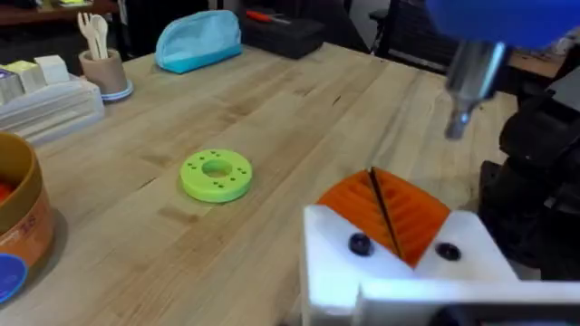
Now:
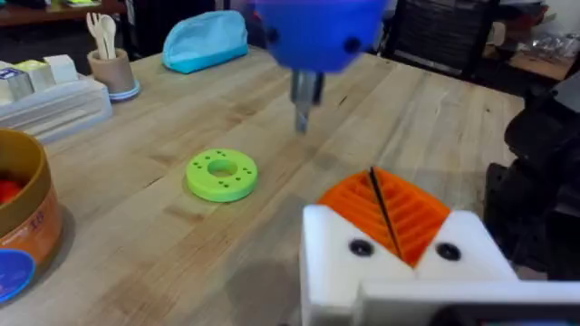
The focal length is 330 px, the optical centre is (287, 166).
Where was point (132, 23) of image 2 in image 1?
[125, 22]
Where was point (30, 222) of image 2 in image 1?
[21, 225]
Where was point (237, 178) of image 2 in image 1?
[232, 179]
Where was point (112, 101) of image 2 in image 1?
[105, 102]
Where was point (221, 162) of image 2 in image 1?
[215, 162]
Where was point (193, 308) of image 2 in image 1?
[188, 310]
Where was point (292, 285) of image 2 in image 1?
[288, 285]
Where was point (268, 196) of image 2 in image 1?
[263, 196]
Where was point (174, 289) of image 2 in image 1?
[169, 291]
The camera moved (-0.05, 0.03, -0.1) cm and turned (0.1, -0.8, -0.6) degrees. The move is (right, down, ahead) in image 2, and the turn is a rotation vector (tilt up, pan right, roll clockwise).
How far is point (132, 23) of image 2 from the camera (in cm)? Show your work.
Same point in image 1: (125, 22)
Lens distortion: small
Without the rotation = (125, 22) rotated by (-0.1, 0.8, 0.6) degrees = (132, 22)
Shift in y = 22 − 23 = -1 px, too small to triangulate
Depth by eye ≈ 247.4 cm
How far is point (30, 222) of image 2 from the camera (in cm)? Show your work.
Same point in image 1: (21, 225)
Lens distortion: small
Without the rotation = (21, 225) rotated by (-0.1, 0.8, 0.6) degrees = (28, 222)
Shift in x = 28 − 30 = -2 px, too small to triangulate
Depth by eye ≈ 25.6 cm
